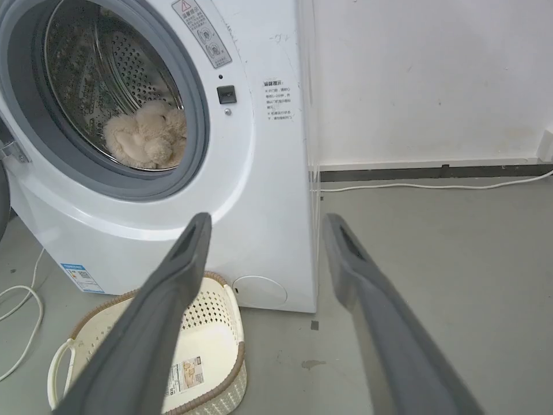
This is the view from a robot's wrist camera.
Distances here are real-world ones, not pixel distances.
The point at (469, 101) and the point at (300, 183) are 27 inches apart.
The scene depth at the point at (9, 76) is 15 inches.
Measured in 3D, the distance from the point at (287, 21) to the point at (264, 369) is 22 inches.
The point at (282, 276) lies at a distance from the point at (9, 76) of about 21 inches.
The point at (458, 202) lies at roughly 33 inches from the camera.
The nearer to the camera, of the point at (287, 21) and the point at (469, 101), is the point at (287, 21).
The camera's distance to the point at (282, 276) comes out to 21 inches.
